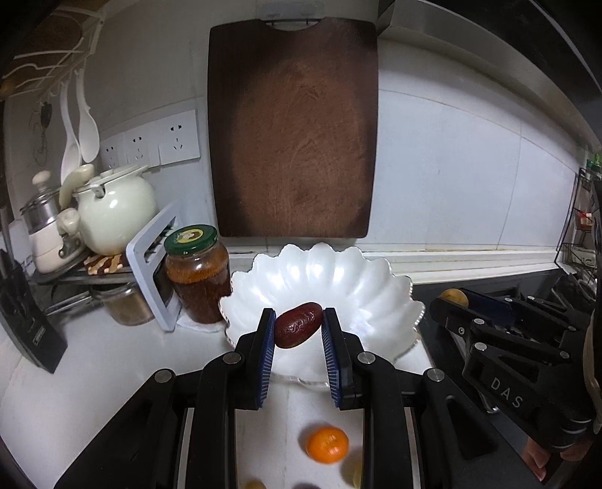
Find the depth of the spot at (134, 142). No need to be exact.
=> 33 centimeters
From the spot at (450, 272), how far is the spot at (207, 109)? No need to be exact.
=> 61 centimeters
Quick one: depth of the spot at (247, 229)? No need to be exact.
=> 40 centimeters
